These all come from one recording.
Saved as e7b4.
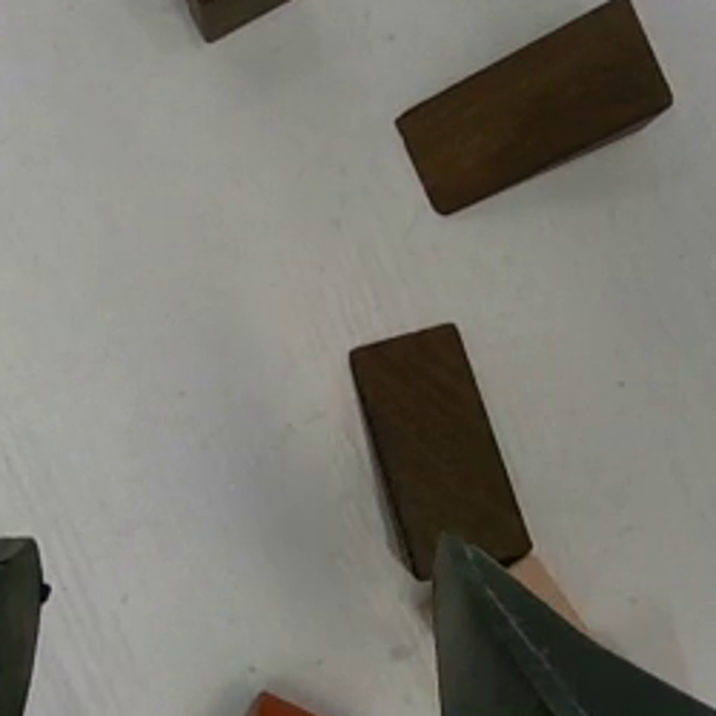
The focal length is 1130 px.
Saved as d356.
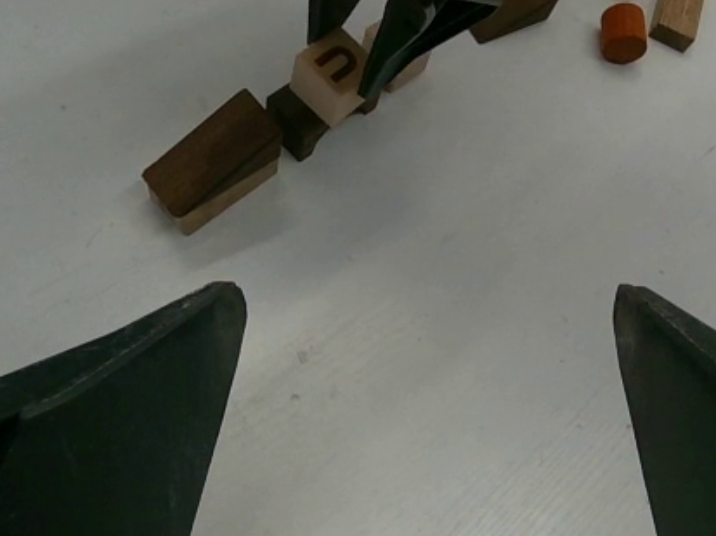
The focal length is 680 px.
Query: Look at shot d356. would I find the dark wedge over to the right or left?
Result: Right.
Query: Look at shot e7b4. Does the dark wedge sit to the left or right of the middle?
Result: Right.
